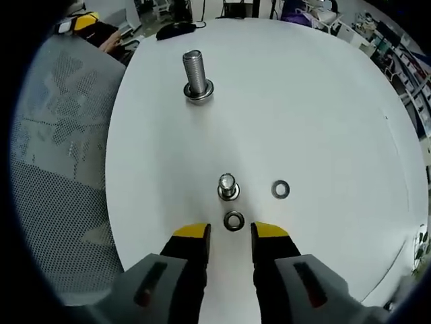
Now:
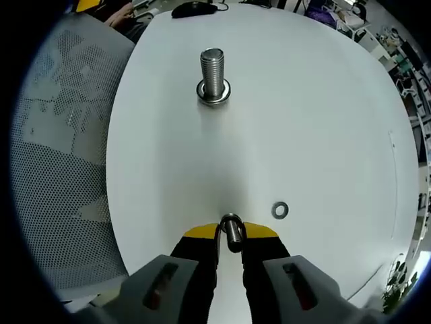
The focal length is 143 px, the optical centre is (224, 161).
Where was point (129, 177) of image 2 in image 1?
[126, 177]
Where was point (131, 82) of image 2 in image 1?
[125, 96]
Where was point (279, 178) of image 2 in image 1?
[273, 158]
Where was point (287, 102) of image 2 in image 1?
[268, 92]
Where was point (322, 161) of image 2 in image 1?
[313, 138]
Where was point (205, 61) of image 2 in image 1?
[187, 61]
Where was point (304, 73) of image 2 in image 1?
[281, 66]
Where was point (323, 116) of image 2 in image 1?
[306, 99]
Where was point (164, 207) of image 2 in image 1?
[161, 202]
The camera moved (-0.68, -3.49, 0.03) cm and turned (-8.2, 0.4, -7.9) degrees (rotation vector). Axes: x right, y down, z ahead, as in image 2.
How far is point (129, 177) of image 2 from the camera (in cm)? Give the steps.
In image 1: (126, 177)
Lens distortion: too large to triangulate
Depth by eye ~ 13.8 cm
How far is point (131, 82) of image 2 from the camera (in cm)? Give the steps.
In image 1: (125, 96)
Lens distortion: too large to triangulate
Depth by eye ~ 15.9 cm
